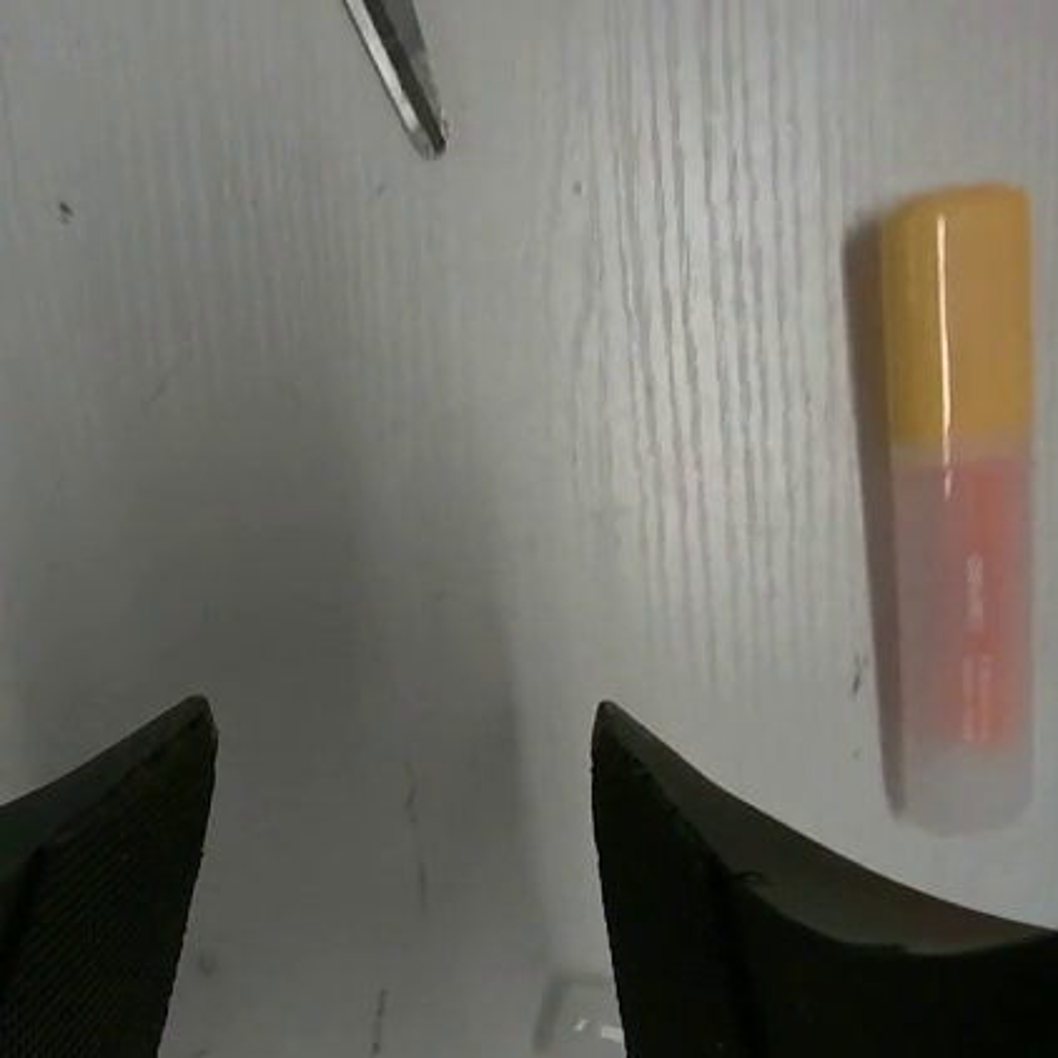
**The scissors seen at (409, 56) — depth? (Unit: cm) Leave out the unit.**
17.4

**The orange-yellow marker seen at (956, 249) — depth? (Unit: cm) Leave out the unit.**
16.2

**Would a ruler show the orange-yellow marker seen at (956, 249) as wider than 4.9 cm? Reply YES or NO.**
NO

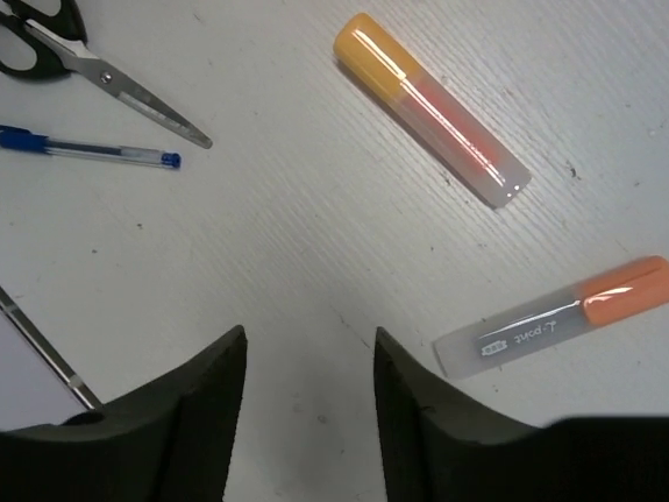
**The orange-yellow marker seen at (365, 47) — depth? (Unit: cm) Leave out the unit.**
21.8

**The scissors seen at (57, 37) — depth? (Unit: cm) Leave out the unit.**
26.0

